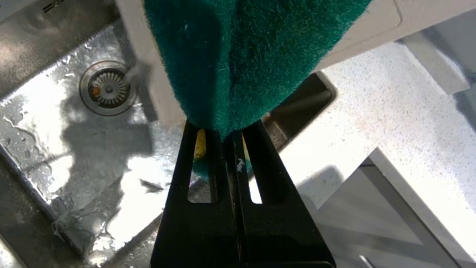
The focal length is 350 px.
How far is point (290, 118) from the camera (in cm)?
61.0
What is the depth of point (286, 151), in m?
0.51
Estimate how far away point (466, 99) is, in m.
0.60
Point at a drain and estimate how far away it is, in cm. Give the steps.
Position in the image: (107, 88)
Endpoints: (94, 63), (116, 115)
Size in pixels = √((116 - 94)² + (115 - 63)²) = 56 px
Real size ≈ 12.0 cm
Distance from the camera = focal length · real size / size in pixels = 350 · 12.0 / 56 = 75.0 cm
